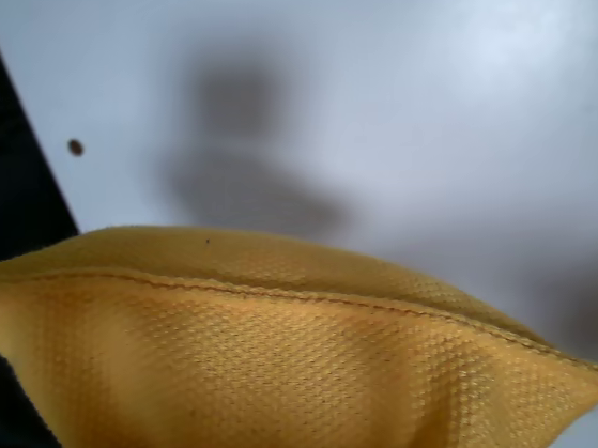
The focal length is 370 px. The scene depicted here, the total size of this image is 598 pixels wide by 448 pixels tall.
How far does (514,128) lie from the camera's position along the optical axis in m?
0.162

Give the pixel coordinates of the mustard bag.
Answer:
(282, 382)

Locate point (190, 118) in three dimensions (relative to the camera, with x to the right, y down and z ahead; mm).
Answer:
(-53, -52, 183)

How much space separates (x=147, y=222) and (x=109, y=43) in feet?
0.311

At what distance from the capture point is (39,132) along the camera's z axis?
0.203 meters

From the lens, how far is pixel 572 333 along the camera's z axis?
201 mm

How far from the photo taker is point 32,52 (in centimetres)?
18.0

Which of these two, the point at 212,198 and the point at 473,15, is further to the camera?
the point at 212,198

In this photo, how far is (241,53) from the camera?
165 millimetres

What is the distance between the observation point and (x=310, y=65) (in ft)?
0.533

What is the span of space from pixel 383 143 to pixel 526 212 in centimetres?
7.6

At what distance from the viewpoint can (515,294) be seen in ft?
0.643

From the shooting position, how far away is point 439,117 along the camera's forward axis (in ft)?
0.538

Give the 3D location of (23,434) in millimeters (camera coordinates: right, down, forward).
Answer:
(-272, 208, 362)

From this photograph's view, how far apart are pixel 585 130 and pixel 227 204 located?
0.170 m
